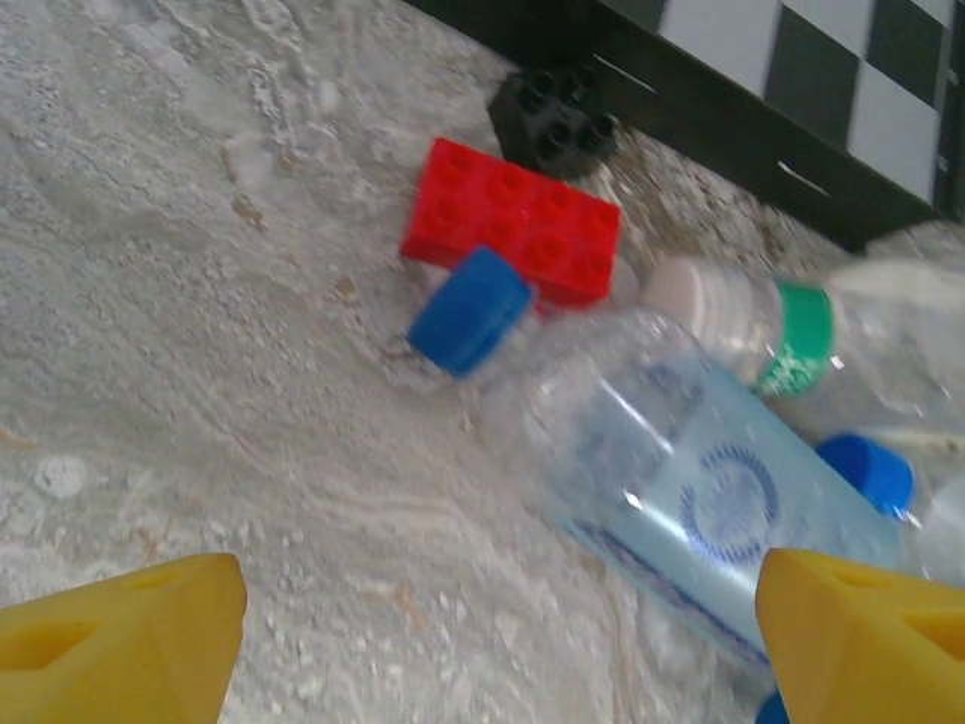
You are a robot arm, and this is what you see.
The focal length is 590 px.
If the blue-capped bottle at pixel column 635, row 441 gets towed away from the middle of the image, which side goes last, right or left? left
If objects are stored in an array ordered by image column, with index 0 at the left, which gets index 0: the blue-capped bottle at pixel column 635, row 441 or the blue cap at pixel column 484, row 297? the blue cap
